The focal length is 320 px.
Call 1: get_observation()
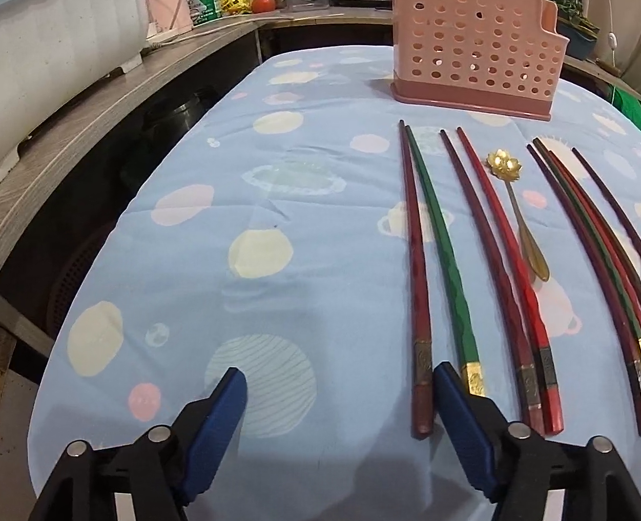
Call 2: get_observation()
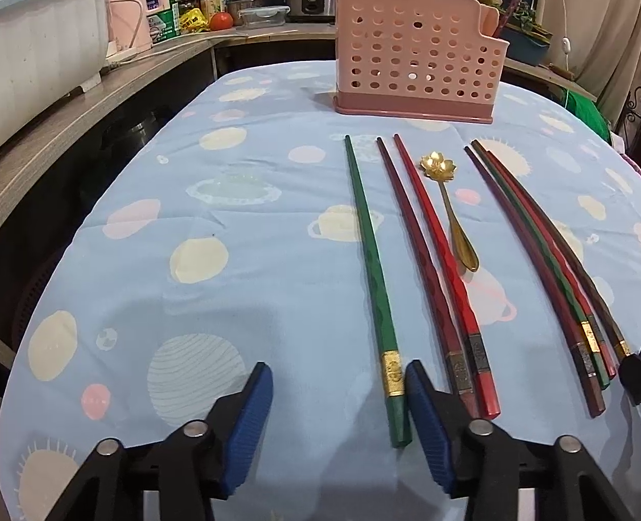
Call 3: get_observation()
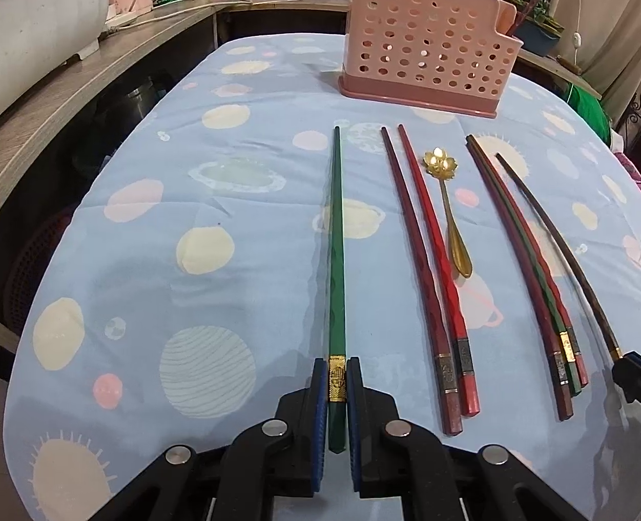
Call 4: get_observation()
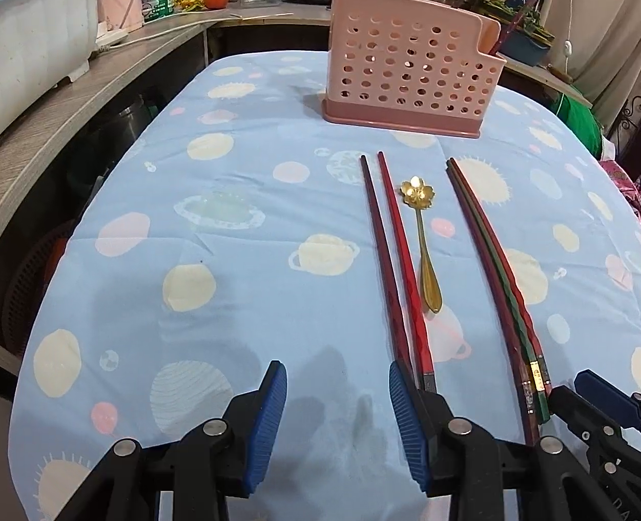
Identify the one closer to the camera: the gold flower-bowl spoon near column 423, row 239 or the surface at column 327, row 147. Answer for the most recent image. Of the gold flower-bowl spoon near column 423, row 239 and the surface at column 327, row 147, the shallower in depth is the gold flower-bowl spoon near column 423, row 239.
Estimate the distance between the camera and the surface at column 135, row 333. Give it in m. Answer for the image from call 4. By my estimate, the surface at column 135, row 333 is 0.161 metres from the camera.
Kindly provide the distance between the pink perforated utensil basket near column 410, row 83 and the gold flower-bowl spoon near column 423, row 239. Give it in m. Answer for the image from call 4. The real-world distance between the pink perforated utensil basket near column 410, row 83 and the gold flower-bowl spoon near column 423, row 239 is approximately 0.171 metres.
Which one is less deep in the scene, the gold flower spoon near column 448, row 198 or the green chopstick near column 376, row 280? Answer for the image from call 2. Out of the gold flower spoon near column 448, row 198 and the green chopstick near column 376, row 280, closest to the camera is the green chopstick.
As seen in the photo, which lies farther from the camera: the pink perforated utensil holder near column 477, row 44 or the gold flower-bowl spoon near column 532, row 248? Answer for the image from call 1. From the camera's viewpoint, the farther of the pink perforated utensil holder near column 477, row 44 and the gold flower-bowl spoon near column 532, row 248 is the pink perforated utensil holder.
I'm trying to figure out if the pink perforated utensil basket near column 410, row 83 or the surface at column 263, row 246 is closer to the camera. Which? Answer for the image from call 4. When the pink perforated utensil basket near column 410, row 83 and the surface at column 263, row 246 are compared by distance to the camera, the closer is the surface at column 263, row 246.
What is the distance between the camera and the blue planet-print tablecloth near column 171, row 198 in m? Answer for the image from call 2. The estimated depth of the blue planet-print tablecloth near column 171, row 198 from the camera is 0.213 metres.
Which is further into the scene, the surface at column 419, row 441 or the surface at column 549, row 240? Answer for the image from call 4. Between the surface at column 419, row 441 and the surface at column 549, row 240, the more distant from the lens is the surface at column 549, row 240.
